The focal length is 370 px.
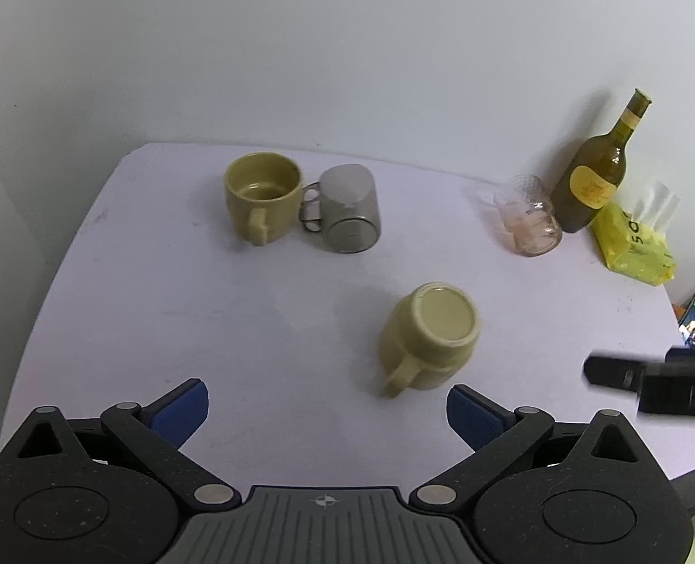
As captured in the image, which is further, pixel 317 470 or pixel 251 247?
pixel 251 247

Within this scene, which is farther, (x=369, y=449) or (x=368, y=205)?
(x=368, y=205)

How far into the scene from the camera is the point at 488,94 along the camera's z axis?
449mm

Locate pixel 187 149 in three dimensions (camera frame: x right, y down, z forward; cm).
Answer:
(-24.9, -21.3, 52.5)

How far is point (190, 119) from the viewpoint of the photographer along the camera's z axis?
0.49 meters

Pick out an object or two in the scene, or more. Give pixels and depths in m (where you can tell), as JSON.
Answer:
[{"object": "inverted grey glass mug", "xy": [348, 213]}, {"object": "pink glass", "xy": [530, 225]}, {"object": "table", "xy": [188, 332], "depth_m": 0.346}, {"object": "yellow tissue pack", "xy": [632, 248], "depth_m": 0.475}, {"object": "bottle", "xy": [592, 183], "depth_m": 0.456}]

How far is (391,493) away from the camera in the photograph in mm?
60

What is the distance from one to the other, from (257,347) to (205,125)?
0.37 m

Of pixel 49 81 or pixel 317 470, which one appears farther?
pixel 49 81

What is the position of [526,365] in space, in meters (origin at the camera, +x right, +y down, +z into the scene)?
(0.209, 0.094, 0.389)

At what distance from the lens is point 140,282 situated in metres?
0.37

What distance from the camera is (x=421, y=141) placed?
52.7 centimetres

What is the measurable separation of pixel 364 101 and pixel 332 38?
10.7cm

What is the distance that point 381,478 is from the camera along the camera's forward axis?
0.961 ft

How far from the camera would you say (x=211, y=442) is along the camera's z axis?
28.7 cm

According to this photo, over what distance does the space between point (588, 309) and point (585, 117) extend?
0.29 meters

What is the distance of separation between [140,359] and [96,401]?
6.3cm

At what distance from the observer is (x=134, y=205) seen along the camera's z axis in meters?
0.44
